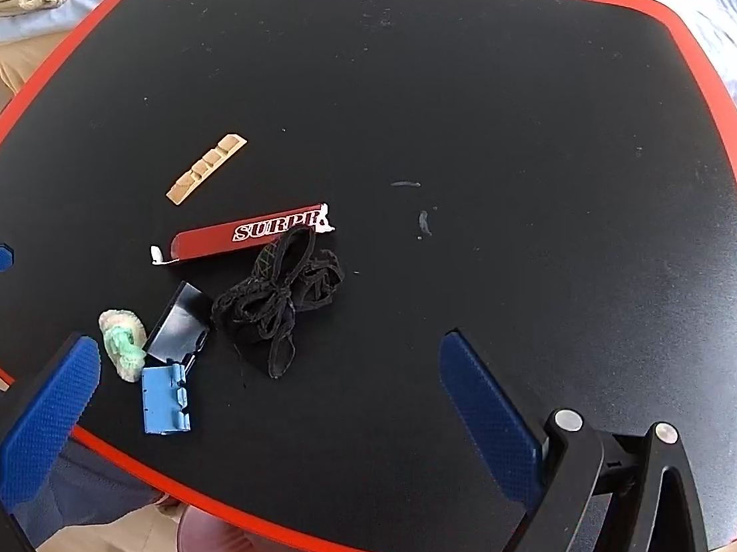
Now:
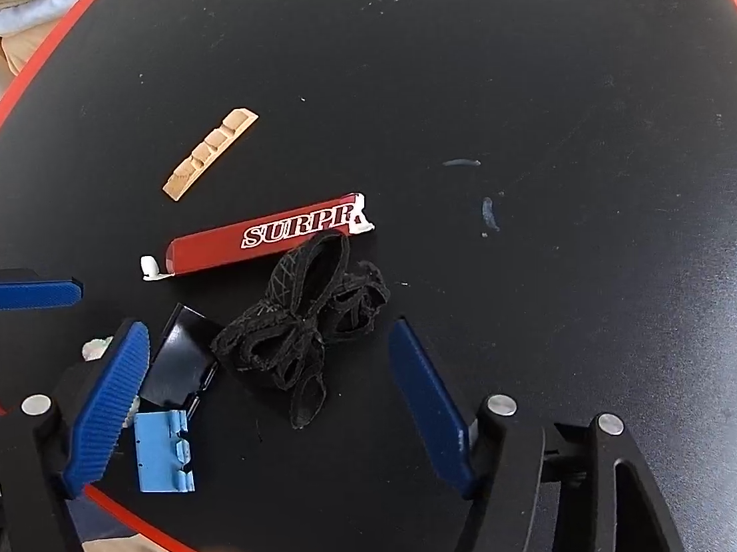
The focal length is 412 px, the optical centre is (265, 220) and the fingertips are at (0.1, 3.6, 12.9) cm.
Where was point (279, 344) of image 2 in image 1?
[263, 304]
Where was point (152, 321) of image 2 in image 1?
[156, 298]
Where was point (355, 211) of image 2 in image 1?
[320, 216]
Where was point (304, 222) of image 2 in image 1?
[282, 223]
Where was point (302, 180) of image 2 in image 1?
[282, 192]
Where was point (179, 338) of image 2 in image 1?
[180, 310]
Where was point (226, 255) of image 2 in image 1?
[220, 246]
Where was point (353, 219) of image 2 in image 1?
[319, 222]
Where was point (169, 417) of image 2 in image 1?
[171, 370]
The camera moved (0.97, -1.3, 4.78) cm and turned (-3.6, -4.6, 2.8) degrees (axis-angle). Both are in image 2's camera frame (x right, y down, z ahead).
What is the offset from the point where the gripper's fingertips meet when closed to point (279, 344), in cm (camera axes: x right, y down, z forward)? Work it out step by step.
Same point in image 1: (263, 304)
Lens distortion: small
Corrected for the turn = (263, 304) rotated by (3.6, 4.6, -2.8) degrees = (299, 277)
Parallax in y = 277 - 344 = -67 px
Pixels from centre = 277 - 220 = 57 px
Depth = (focal length * move down - pixels from centre * move ahead) / parallax = (412 * (-1.3) - 57 * 4.78) / (-67) = (-535.6 - 272.46) / (-67) = -808.06 / (-67) = 12.1 cm
Right of the camera ≈ 0.4 cm
Down from the camera ≈ 3.8 cm
From the fingertips = (right, down, depth) - fingertips = (0.4, 3.8, 12.1) - (0.1, 3.6, 12.9) = (0.3, 0.2, -0.8) cm
Is that point where the fingertips would close? yes
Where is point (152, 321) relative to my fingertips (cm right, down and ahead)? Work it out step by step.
Same point in image 1: (156, 298)
Lens distortion: small
Corrected for the turn = (156, 298) rotated by (3.6, 4.6, -2.8) degrees = (195, 275)
Parallax in y = 275 - 321 = -46 px
Pixels from centre = 275 - 220 = 55 px
Depth = (focal length * move down - pixels from centre * move ahead) / parallax = (412 * (-1.3) - 55 * 4.78) / (-46) = (-535.6 - 262.9) / (-46) = -798.5 / (-46) = 17.4 cm
Right of the camera ≈ -5.0 cm
Down from the camera ≈ 4.5 cm
From the fingertips = (right, down, depth) - fingertips = (-5.0, 4.5, 17.4) - (0.1, 3.6, 12.9) = (-5.1, 0.9, 4.5) cm
Is that point where the fingertips would close? no
